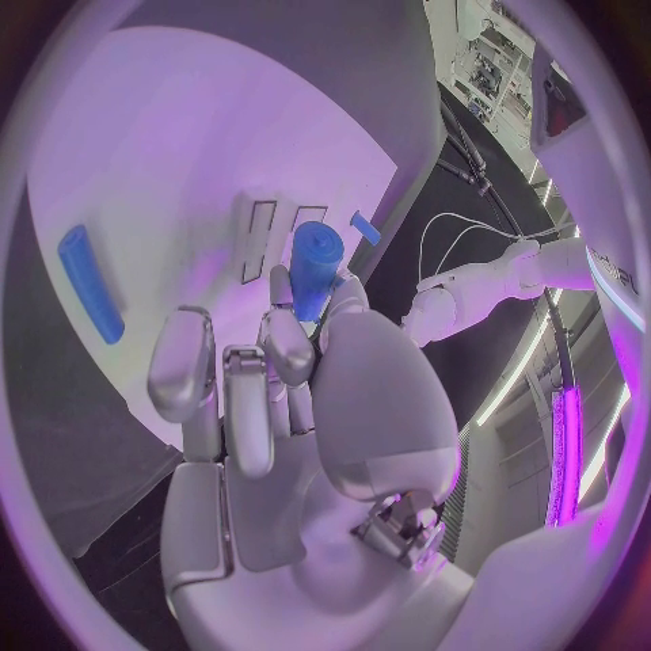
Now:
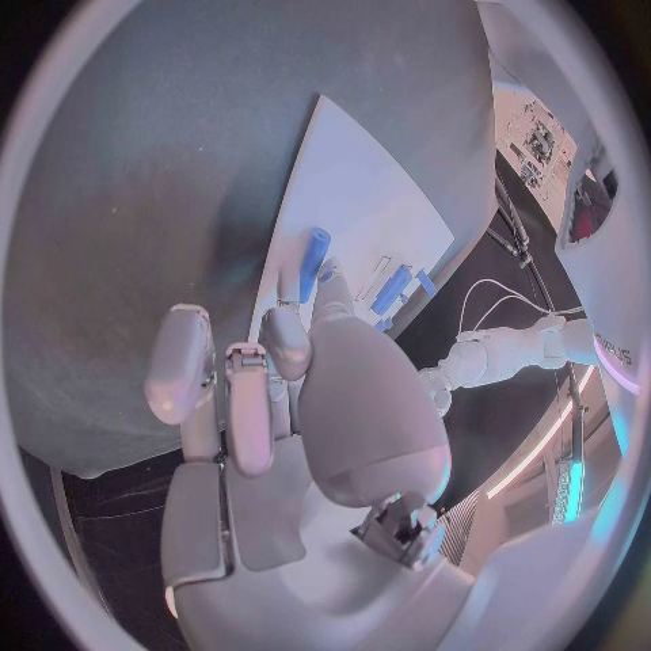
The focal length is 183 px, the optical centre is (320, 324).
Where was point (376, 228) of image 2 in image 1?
[226, 161]
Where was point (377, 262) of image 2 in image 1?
[250, 215]
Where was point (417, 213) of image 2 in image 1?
[312, 122]
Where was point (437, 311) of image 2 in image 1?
[394, 258]
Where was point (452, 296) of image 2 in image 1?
[408, 239]
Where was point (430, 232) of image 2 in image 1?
[353, 155]
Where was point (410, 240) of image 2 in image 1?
[317, 170]
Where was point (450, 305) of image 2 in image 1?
[408, 249]
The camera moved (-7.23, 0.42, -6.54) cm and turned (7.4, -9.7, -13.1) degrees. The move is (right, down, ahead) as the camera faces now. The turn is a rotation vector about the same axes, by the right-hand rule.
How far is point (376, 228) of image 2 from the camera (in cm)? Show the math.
In image 1: (226, 161)
Lens distortion: too large to triangulate
Depth by eye ≈ 15.6 cm
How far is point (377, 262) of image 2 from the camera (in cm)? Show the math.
In image 1: (250, 215)
Lens distortion: too large to triangulate
Depth by eye ≈ 17.9 cm
